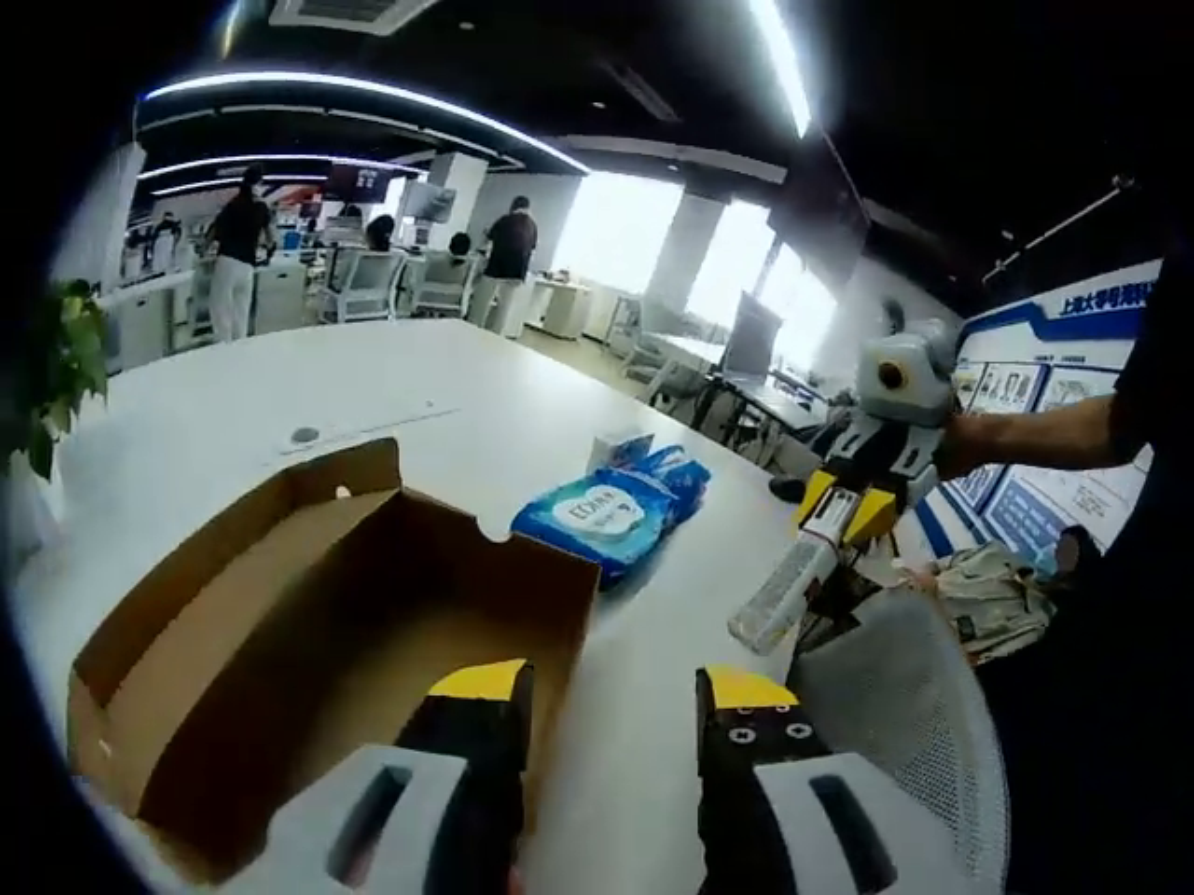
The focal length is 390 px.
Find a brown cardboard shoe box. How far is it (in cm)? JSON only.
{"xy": [312, 634], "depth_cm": 17.5}
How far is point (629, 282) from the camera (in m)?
4.18
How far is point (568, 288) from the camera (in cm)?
393.8
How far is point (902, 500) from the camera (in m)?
0.21
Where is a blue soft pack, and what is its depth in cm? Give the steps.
Position in the image: (607, 517)
Endpoints: (561, 489), (651, 548)
Apparent size = √((651 - 561)² + (548 - 489)²) = 108 px
Real size ≈ 11.4 cm
Depth = focal length · real size / apparent size = 390 · 11.4 / 108 = 41.2 cm
